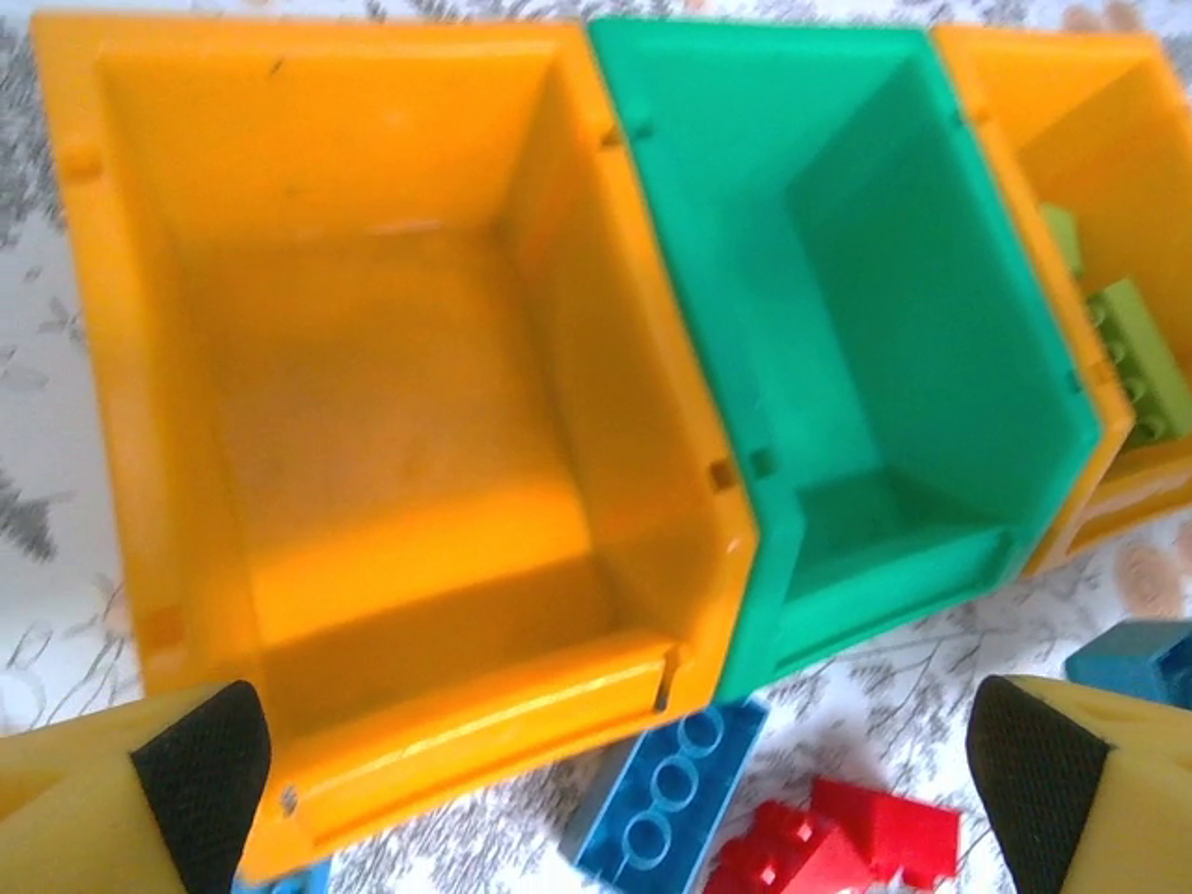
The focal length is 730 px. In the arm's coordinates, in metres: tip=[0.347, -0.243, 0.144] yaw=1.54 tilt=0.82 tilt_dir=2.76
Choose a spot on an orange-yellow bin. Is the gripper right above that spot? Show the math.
Orange-yellow bin: pixel (433, 501)
Where the gripper would land: (492, 699)
Gap right in the image ~ -0.013 m
Gap up in the image ~ 0.056 m
Image right, in the arm's axes = (cos(yaw), sin(yaw)) = (cos(1.54), sin(1.54)) = (0.031, 1.000)
Image up, in the arm's axes = (-sin(yaw), cos(yaw)) = (-1.000, 0.031)
Move = gap right * image right + gap up * image up = -0.013 * (0.031, 1.000) + 0.056 * (-1.000, 0.031) = (-0.056, -0.011) m
Target = tip + move = (0.347, -0.243) + (-0.056, -0.011) = (0.291, -0.254) m
Distance to move = sqrt((-0.056)**2 + (-0.011)**2) = 0.057 m
Lined up (within 0.02 m)? 0.057 >= 0.02, so no
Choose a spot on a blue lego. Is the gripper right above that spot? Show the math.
Blue lego: pixel (643, 824)
Where the gripper would land: (492, 699)
Gap right in the image ~ 0.047 m
Gap up in the image ~ -0.035 m
Image right, in the arm's axes = (cos(yaw), sin(yaw)) = (cos(1.54), sin(1.54)) = (0.031, 1.000)
Image up, in the arm's axes = (-sin(yaw), cos(yaw)) = (-1.000, 0.031)
Move = gap right * image right + gap up * image up = 0.047 * (0.031, 1.000) + (-0.035) * (-1.000, 0.031) = (0.036, 0.046) m
Target = tip + move = (0.347, -0.243) + (0.036, 0.046) = (0.383, -0.197) m
Distance to move = sqrt(0.036**2 + 0.046**2) = 0.058 m
Lined up (within 0.02 m)? 0.058 >= 0.02, so no
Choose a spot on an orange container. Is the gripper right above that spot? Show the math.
Orange container: pixel (1077, 116)
Where the gripper would land: (492, 699)
Gap right in the image ~ 0.238 m
Gap up in the image ~ 0.225 m
Image right, in the arm's axes = (cos(yaw), sin(yaw)) = (cos(1.54), sin(1.54)) = (0.031, 1.000)
Image up, in the arm's axes = (-sin(yaw), cos(yaw)) = (-1.000, 0.031)
Move = gap right * image right + gap up * image up = 0.238 * (0.031, 1.000) + 0.225 * (-1.000, 0.031) = (-0.218, 0.245) m
Target = tip + move = (0.347, -0.243) + (-0.218, 0.245) = (0.129, 0.002) m
Distance to move = sqrt((-0.218)**2 + 0.245**2) = 0.328 m
Lined up (within 0.02 m)? 0.328 >= 0.02, so no
